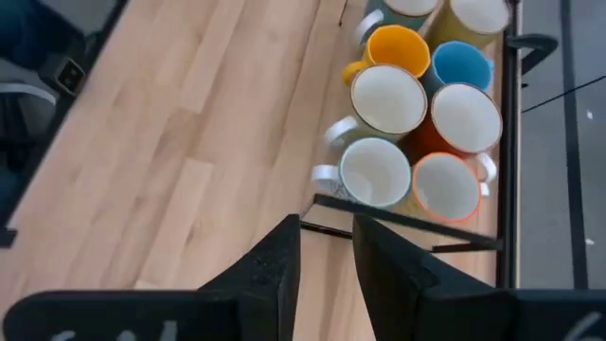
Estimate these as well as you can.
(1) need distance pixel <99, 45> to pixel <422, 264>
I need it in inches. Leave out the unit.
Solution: 24.9
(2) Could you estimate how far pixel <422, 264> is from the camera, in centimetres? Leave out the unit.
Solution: 6.9
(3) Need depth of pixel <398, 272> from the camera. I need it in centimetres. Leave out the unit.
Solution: 6.8
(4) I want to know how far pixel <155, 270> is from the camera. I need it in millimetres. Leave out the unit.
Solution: 438
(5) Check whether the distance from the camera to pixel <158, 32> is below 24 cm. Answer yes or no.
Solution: no
